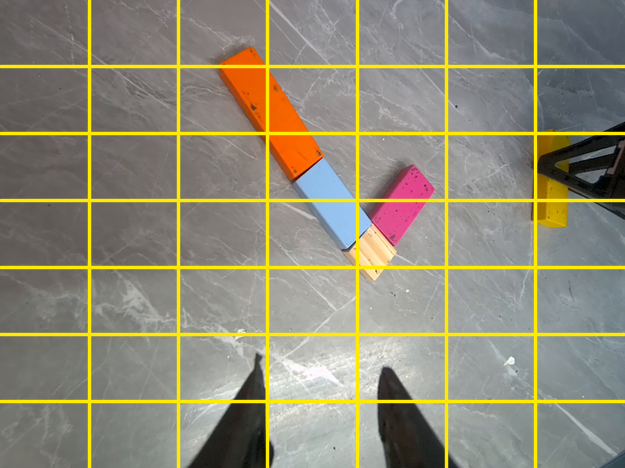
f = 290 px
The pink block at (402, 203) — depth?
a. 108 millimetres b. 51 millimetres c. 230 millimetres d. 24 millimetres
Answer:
c.
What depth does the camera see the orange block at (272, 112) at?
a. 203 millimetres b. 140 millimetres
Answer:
a.
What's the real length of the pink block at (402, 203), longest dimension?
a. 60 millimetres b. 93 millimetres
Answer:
a.
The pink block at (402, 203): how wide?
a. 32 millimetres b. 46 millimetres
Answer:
a.
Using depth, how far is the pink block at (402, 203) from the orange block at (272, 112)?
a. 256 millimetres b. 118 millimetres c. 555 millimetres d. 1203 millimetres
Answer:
b.
